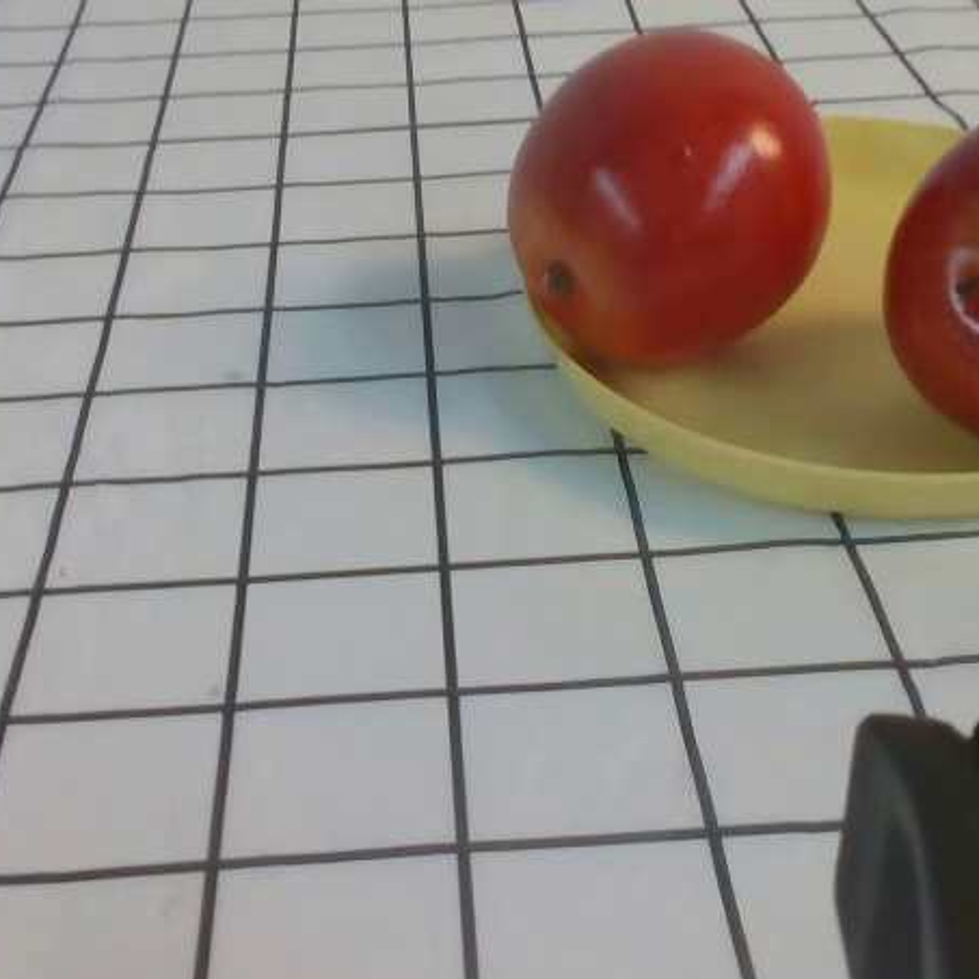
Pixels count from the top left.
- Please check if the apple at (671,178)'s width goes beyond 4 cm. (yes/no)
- Yes.
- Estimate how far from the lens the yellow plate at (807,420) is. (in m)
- ~0.340 m.
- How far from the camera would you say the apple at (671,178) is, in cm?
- ~30.8 cm.
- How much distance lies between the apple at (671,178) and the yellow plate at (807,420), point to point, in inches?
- ~2.9 in.
